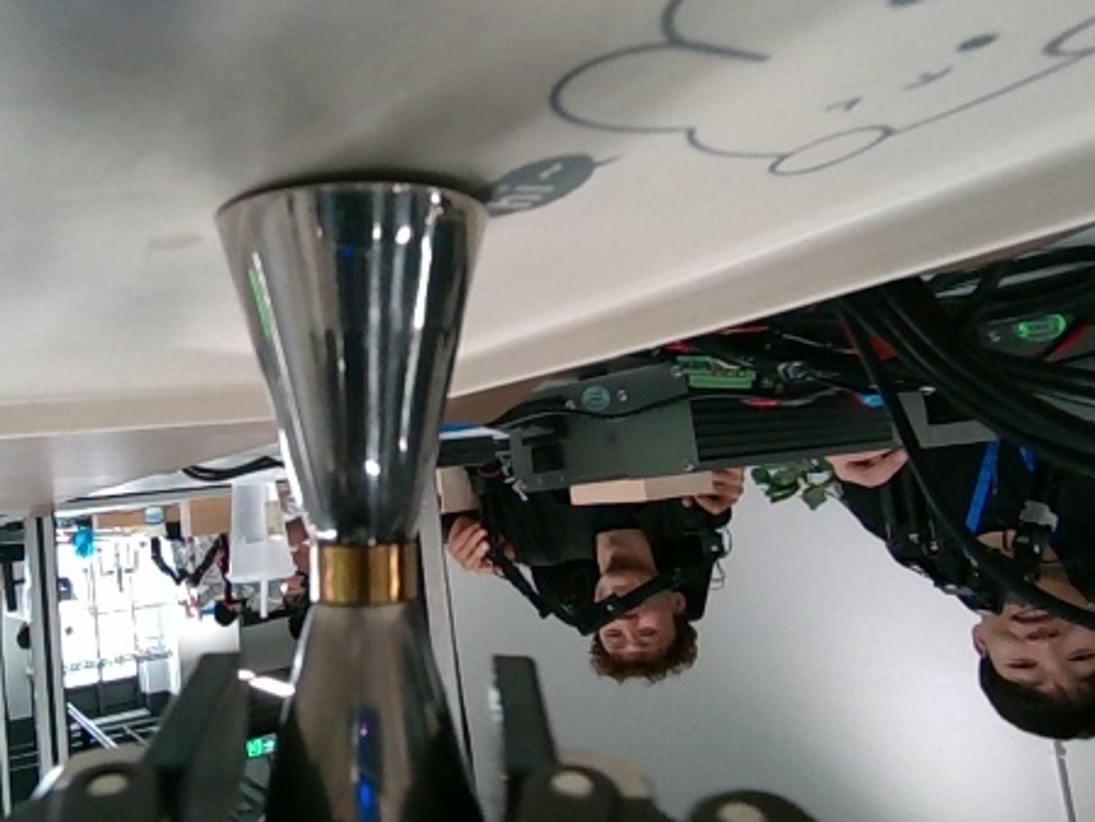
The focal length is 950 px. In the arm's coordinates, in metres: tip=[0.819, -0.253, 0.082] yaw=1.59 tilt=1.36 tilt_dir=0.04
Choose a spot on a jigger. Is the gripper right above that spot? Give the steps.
Jigger: pixel (352, 267)
Going straight down, the gripper lands at: (308, 271)
Gap right in the picture ≈ 0.011 m
Gap up in the picture ≈ 0.048 m
Picture right, in the arm's axes = (cos(yaw), sin(yaw)) = (cos(1.59), sin(1.59)) = (-0.019, 1.000)
Picture up, in the arm's axes = (-sin(yaw), cos(yaw)) = (-1.000, -0.019)
Move = gap right * picture right + gap up * picture up = 0.011 * (-0.019, 1.000) + 0.048 * (-1.000, -0.019) = (-0.048, 0.010) m
Goal = tip + move = (0.819, -0.253) + (-0.048, 0.010) = (0.771, -0.243) m
Distance to move = sqrt((-0.048)^2 + 0.010^2) = 0.049 m
Lined up (within 0.02 m)? 0.049 >= 0.02, so no
